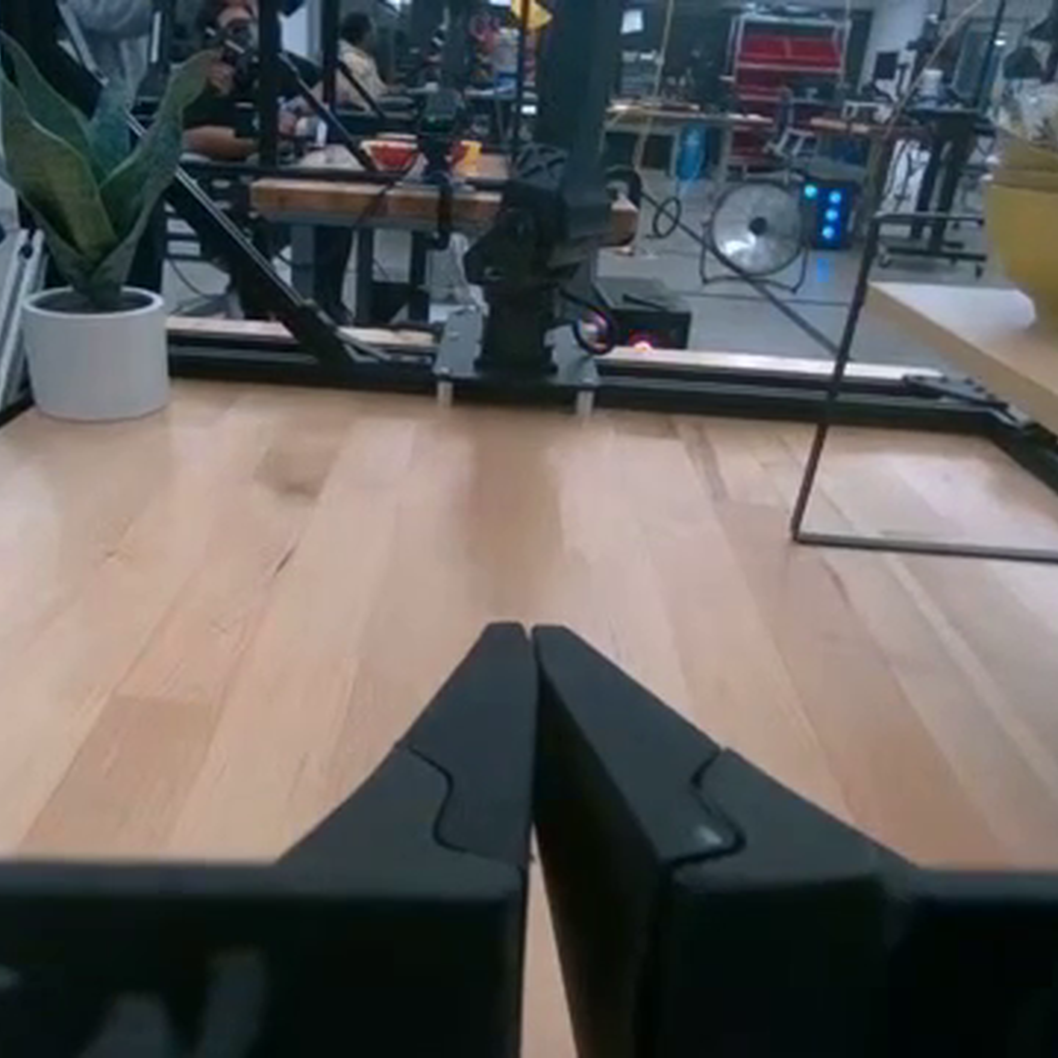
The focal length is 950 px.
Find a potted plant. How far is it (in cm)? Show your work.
Pixel: (92, 177)
Opposite edges: (56, 414), (82, 116)
Size in pixels = sqrt((82 - 56)**2 + (414 - 116)**2) = 299 px
Real size ~ 19.9 cm
Distance from the camera = focal length * real size / size in pixels = 950 * 19.9 / 299 = 63.2 cm
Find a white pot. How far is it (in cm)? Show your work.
Pixel: (98, 351)
Opposite edges: (27, 354), (166, 354)
Size in pixels = 166 - 27 = 139 px
Real size ~ 9.2 cm
Distance from the camera = focal length * real size / size in pixels = 950 * 9.2 / 139 = 62.9 cm
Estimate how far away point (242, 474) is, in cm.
61.4
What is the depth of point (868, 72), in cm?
436.0
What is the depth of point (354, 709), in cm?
41.1
